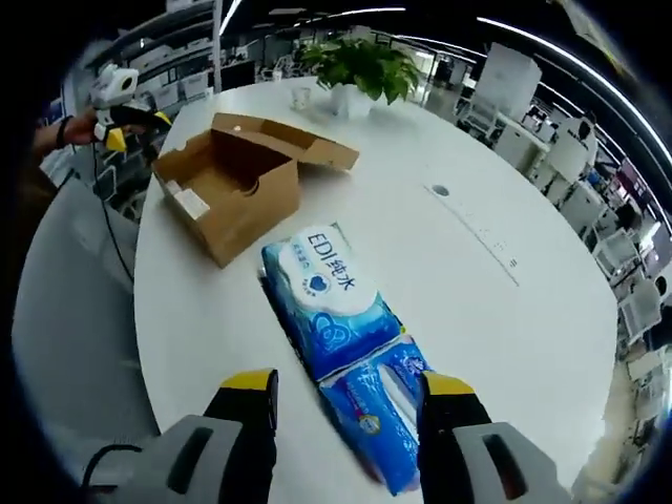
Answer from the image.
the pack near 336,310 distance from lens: 182 mm
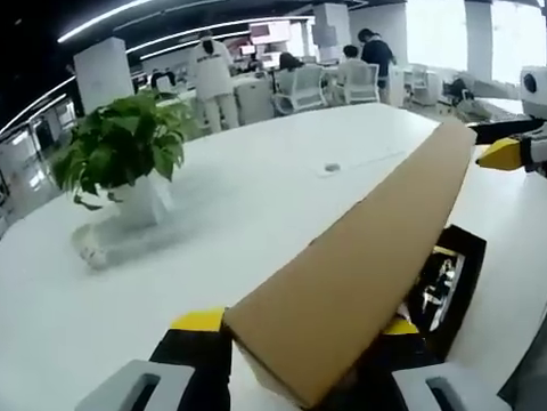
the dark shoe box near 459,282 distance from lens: 220 mm
